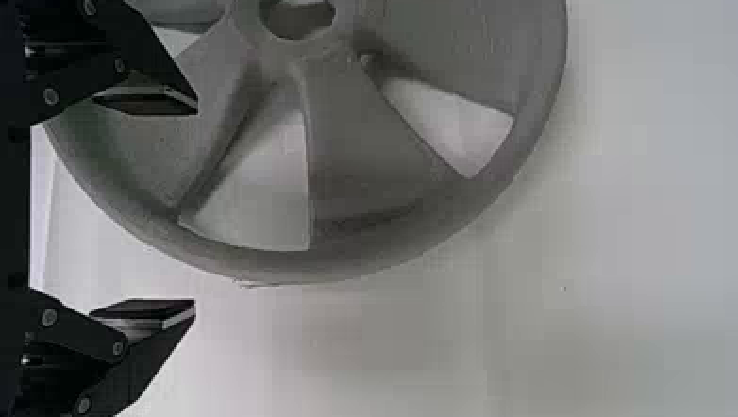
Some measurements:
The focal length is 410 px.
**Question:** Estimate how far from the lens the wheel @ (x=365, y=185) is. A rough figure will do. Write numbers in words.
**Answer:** twenty-two centimetres

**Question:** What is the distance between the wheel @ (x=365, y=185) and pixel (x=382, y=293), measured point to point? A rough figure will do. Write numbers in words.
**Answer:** six centimetres

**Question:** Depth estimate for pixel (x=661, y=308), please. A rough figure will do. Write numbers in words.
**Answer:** twenty-three centimetres

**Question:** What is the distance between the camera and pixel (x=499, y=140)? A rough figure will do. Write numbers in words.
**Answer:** twenty-five centimetres

